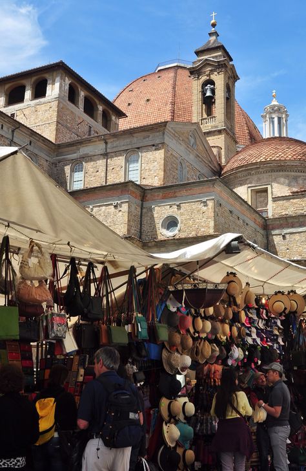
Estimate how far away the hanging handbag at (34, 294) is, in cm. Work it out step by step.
Opposite edges: (15, 291), (50, 293)
Actual size ≈ 33.0 cm
Size in the image = √((50 − 15)² + (293 − 291)²) = 35 px
Focal length ≈ 520 px
Depth = focal length × actual size / size in the image = 520 × 33.0 / 35 = 490.3 cm
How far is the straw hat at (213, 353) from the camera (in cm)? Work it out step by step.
Opposite edges: (215, 344), (210, 363)
Actual size ≈ 25.7 cm
Size in the image = √((215 − 210)² + (363 − 344)²) = 20 px
Depth = focal length × actual size / size in the image = 520 × 25.7 / 20 = 668.2 cm
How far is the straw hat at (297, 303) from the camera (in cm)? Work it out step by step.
Opposite edges: (294, 291), (298, 315)
Actual size ≈ 38.2 cm
Size in the image = √((298 − 294)² + (315 − 291)²) = 24 px
Depth = focal length × actual size / size in the image = 520 × 38.2 / 24 = 827.7 cm
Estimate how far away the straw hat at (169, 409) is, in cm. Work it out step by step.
Opposite edges: (167, 398), (167, 422)
Actual size ≈ 26.4 cm
Size in the image = 422 − 398 = 24 px
Depth = focal length × actual size / size in the image = 520 × 26.4 / 24 = 572.0 cm
